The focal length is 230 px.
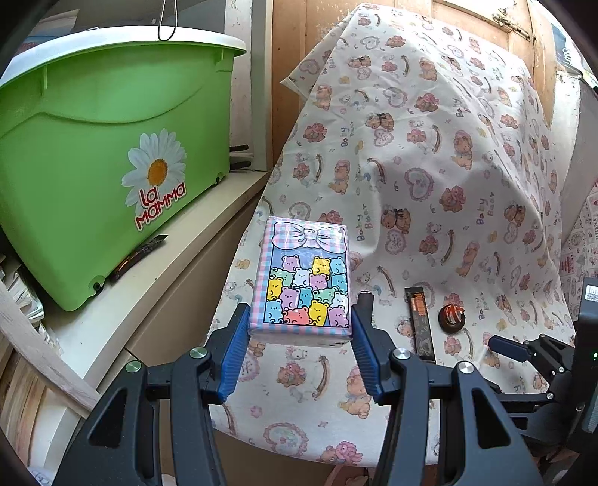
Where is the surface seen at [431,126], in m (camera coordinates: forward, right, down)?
(0.211, 0.160, -0.146)

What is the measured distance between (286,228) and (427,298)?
0.658 feet

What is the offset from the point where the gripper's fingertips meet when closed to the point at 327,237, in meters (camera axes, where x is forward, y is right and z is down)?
(0.004, 0.018, -0.042)

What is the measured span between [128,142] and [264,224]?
0.667 feet

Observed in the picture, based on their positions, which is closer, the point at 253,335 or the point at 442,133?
the point at 253,335

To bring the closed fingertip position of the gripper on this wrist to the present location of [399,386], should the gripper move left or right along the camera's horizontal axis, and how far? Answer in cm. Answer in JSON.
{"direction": "right", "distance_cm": 3.6}

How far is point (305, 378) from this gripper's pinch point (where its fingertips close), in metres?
0.083

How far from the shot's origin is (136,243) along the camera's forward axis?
24.1 centimetres

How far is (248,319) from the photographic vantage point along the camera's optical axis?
10.8cm

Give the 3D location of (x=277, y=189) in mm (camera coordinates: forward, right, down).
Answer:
(307, -28, -82)

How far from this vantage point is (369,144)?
243mm

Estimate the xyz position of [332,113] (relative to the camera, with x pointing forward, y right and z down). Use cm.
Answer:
(28.0, 4.9, -19.0)

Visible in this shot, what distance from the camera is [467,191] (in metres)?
0.196

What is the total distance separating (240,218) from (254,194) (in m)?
0.059

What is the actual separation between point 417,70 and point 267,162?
1.080 ft

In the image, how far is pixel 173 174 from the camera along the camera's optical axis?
0.270 m

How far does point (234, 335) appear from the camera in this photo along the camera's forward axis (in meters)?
0.091

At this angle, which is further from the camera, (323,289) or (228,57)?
(228,57)

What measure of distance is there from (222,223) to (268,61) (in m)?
0.311

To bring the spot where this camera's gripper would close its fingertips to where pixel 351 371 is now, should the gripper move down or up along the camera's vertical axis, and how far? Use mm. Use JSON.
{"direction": "down", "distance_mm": 71}

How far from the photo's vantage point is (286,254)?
0.126m

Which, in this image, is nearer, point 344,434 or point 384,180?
point 344,434

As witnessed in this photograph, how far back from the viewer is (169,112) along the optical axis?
21.3 centimetres

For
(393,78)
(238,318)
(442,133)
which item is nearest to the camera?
(238,318)

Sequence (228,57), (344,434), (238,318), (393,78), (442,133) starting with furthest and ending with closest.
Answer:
1. (228,57)
2. (393,78)
3. (442,133)
4. (344,434)
5. (238,318)

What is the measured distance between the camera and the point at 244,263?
0.266m

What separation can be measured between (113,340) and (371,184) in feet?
1.042
